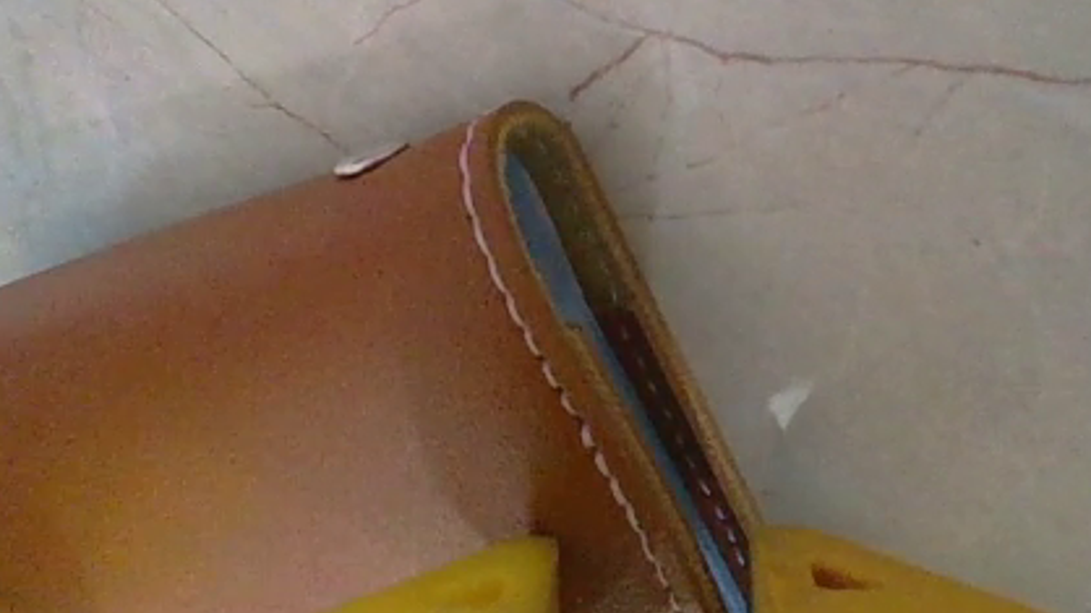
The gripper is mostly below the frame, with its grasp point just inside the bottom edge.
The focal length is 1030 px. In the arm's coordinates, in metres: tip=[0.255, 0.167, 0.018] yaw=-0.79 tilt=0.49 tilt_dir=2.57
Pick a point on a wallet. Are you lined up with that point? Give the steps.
Wallet: pixel (170, 444)
Spot straight below the gripper: (659, 585)
Gap right in the picture ≈ -0.050 m
Gap up in the picture ≈ 0.005 m
Picture right, in the arm's axes = (cos(yaw), sin(yaw)) = (cos(-0.79), sin(-0.79)) = (0.704, -0.710)
Picture up, in the arm's axes = (-sin(yaw), cos(yaw)) = (0.710, 0.704)
Move = gap right · picture right + gap up · picture up = -0.050 · (0.704, -0.710) + 0.005 · (0.710, 0.704) = (-0.032, 0.039) m
Goal = tip + move = (0.255, 0.167) + (-0.032, 0.039) = (0.223, 0.206) m
Length of the move = √((-0.032)² + 0.039²) = 0.050 m
Lined up (within 0.02 m)? 0.050 ≥ 0.02, so no
